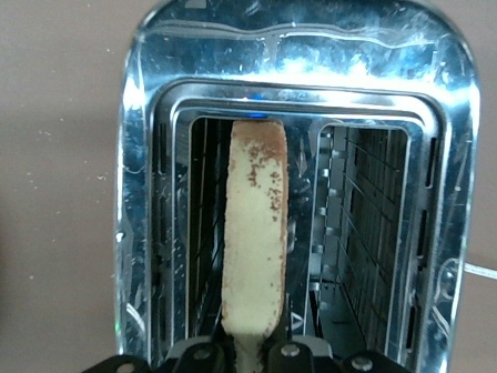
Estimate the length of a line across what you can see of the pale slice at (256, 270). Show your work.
Actual span ≈ 1.9 cm
Edges: (223, 269), (284, 271)
Apparent span = √((284 - 223)² + (271 - 269)²) = 61 px
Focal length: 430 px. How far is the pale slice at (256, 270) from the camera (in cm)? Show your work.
Depth = focal length · actual span / apparent span = 430 · 1.9 / 61 = 13.4 cm
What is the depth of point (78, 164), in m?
0.35
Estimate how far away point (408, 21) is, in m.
0.17
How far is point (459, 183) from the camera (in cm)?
17.8
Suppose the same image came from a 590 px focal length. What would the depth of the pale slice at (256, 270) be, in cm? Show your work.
Depth = focal length · actual span / apparent span = 590 · 1.9 / 61 = 18.4 cm
